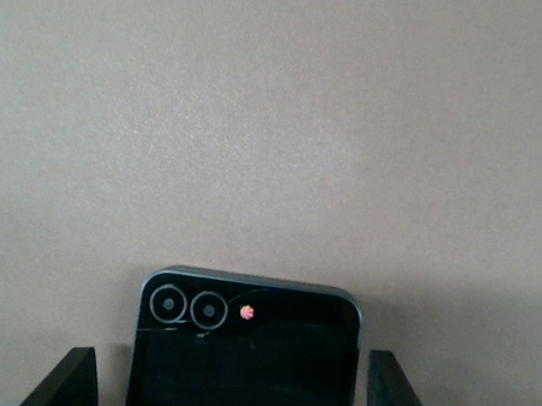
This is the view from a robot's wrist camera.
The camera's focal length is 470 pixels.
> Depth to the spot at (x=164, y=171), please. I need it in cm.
Close to 16.8 centimetres.
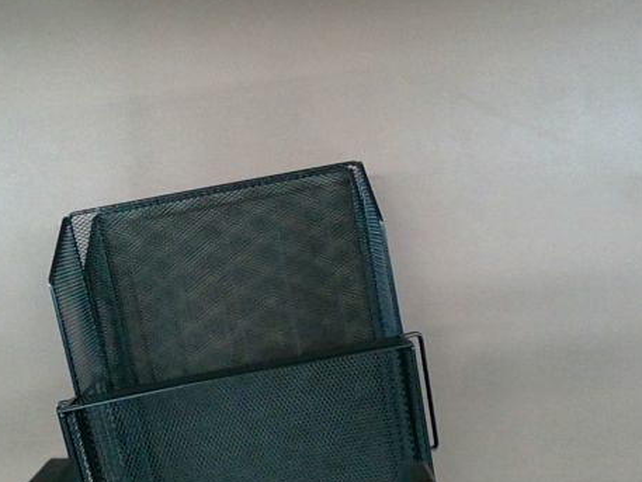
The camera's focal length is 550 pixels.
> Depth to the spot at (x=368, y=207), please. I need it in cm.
Close to 43.1 centimetres.
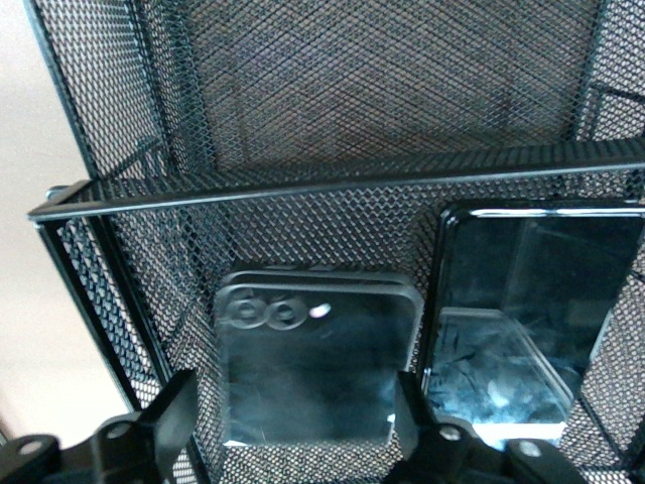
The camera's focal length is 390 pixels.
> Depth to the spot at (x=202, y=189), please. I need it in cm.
Close to 10.8 centimetres.
